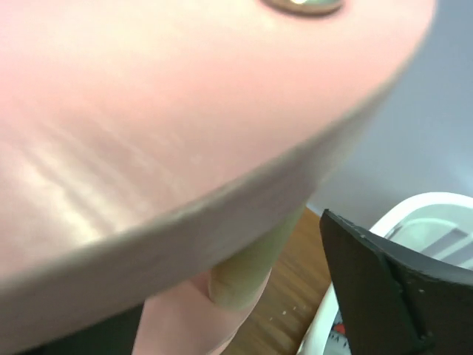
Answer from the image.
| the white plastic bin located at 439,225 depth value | 11.8 inches. |
